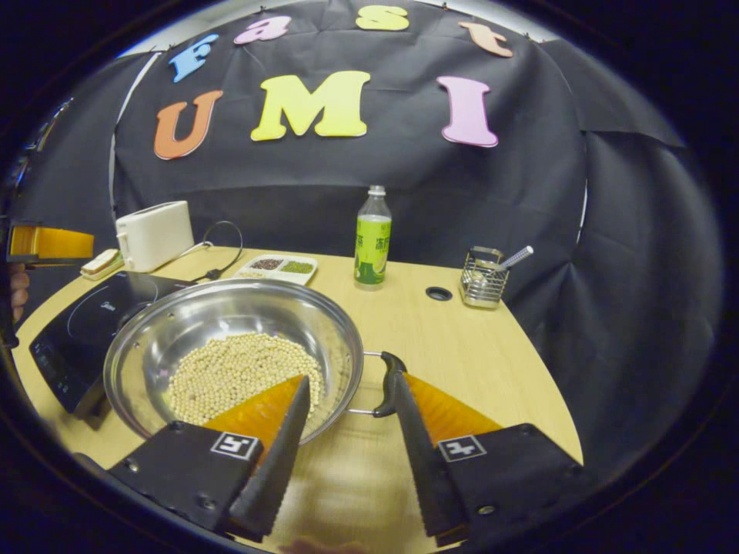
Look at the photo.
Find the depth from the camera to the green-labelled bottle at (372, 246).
I'd say 42.7cm.
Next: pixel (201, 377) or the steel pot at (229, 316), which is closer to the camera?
That would be pixel (201, 377).
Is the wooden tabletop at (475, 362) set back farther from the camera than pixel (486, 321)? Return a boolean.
false
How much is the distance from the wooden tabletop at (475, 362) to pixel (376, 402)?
My estimate is 15.4cm.
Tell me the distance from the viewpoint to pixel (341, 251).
Depth: 72.3cm.
